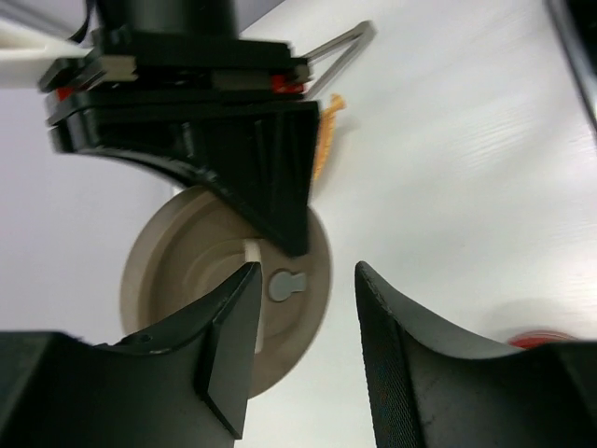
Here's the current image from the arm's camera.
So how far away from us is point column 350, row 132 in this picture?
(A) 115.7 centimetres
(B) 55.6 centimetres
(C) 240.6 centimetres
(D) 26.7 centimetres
B
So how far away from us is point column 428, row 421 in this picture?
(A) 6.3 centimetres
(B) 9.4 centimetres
A
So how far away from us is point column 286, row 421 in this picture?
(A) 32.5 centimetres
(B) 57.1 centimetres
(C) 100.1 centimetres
B
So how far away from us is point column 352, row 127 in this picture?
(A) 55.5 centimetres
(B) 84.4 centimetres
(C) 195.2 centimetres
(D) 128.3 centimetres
A
